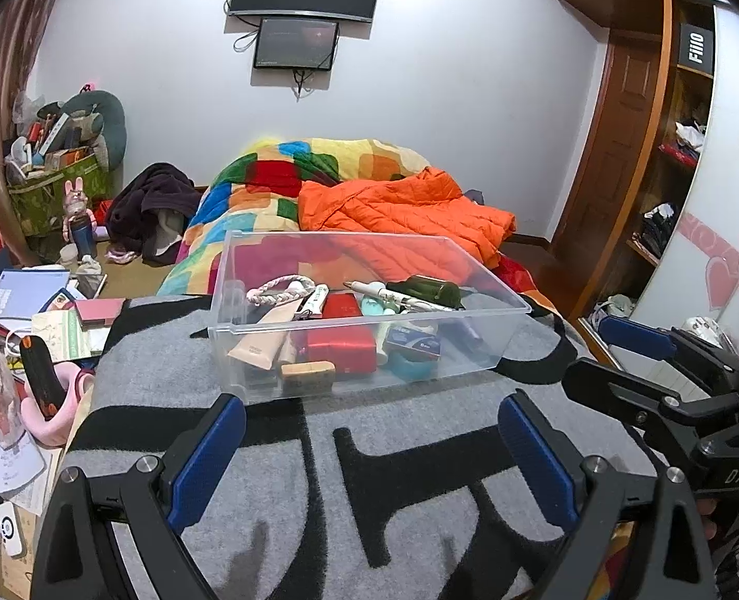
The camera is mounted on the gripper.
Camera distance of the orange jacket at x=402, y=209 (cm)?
67.1 cm.
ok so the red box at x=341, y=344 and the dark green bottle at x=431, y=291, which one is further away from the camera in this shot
The dark green bottle.
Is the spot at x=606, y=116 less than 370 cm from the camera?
Yes.
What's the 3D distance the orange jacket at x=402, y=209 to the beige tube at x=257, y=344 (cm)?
55.1 cm.
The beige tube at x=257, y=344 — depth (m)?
0.187 m.
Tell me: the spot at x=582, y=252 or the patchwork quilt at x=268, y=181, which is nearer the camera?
The patchwork quilt at x=268, y=181.
